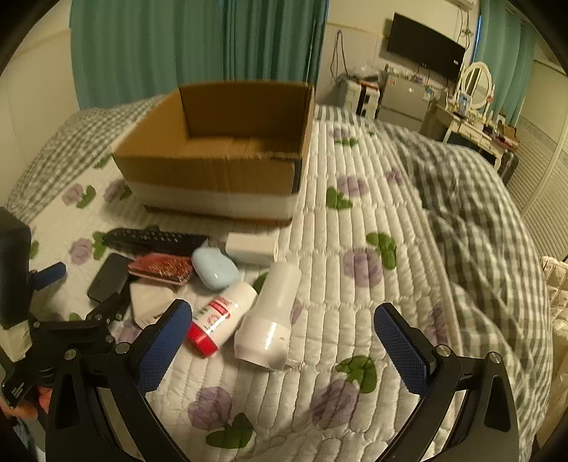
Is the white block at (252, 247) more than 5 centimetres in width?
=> no
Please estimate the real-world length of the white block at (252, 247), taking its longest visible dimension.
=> ~5.4 centimetres
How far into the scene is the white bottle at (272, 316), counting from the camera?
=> ~17.1 centimetres
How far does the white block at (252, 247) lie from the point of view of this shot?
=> ~22.5 centimetres
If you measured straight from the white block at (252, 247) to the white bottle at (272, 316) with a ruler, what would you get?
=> ~8.0 centimetres
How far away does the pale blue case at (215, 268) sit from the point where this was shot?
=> ~20.9 centimetres
